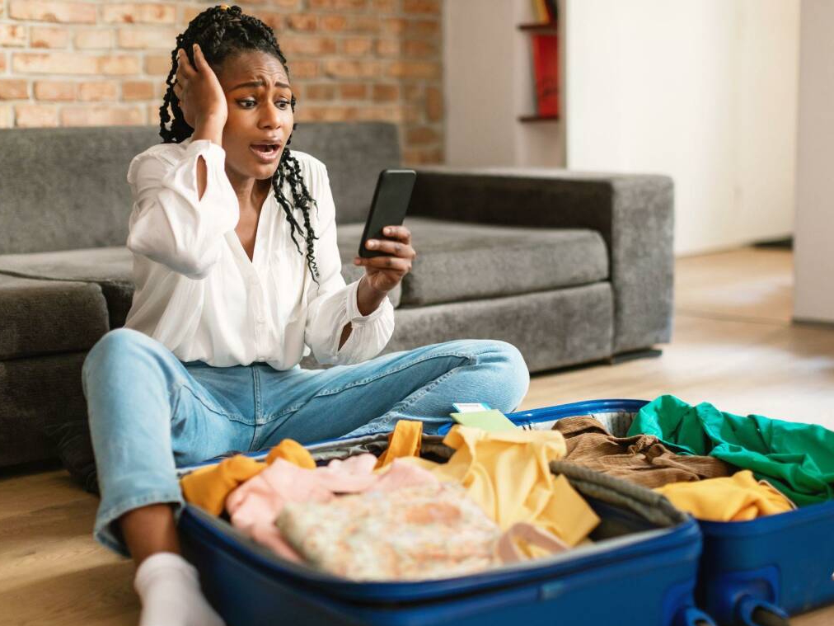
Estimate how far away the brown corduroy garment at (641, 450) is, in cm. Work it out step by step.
Endpoints: (557, 421), (727, 475)
Actual span ≈ 28.1 cm
Apparent span = sqrt((727 - 557)^2 + (475 - 421)^2) = 178 px
Focal length ≈ 1160 px
Depth = focal length * actual span / apparent span = 1160 * 28.1 / 178 = 183.1 cm
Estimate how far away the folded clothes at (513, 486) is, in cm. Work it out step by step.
Endpoints: (428, 465), (598, 523)
Actual span ≈ 24.7 cm
Apparent span = sqrt((598 - 428)^2 + (523 - 465)^2) = 180 px
Depth = focal length * actual span / apparent span = 1160 * 24.7 / 180 = 159.2 cm
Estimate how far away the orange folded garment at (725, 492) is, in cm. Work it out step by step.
Endpoints: (655, 490), (794, 509)
Actual span ≈ 19.1 cm
Apparent span = sqrt((794 - 655)^2 + (509 - 490)^2) = 140 px
Depth = focal length * actual span / apparent span = 1160 * 19.1 / 140 = 158.3 cm
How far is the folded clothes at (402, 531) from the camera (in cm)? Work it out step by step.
Endpoints: (292, 548), (495, 523)
Actual span ≈ 24.3 cm
Apparent span = sqrt((495 - 292)^2 + (548 - 523)^2) = 205 px
Depth = focal length * actual span / apparent span = 1160 * 24.3 / 205 = 137.5 cm
